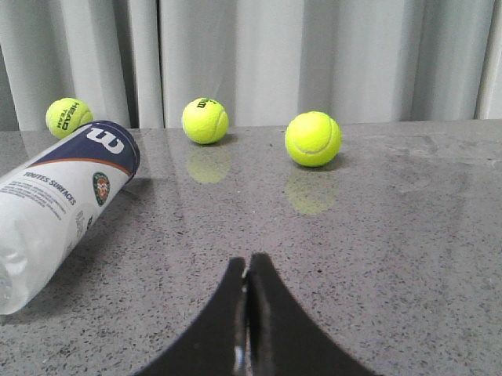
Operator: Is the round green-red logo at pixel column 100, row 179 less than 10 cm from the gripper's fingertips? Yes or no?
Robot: No.
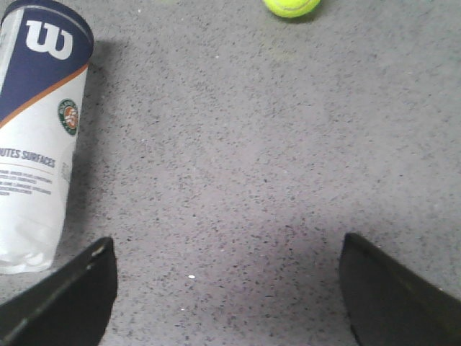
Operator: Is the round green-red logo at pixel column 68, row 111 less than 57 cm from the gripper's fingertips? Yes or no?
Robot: Yes.
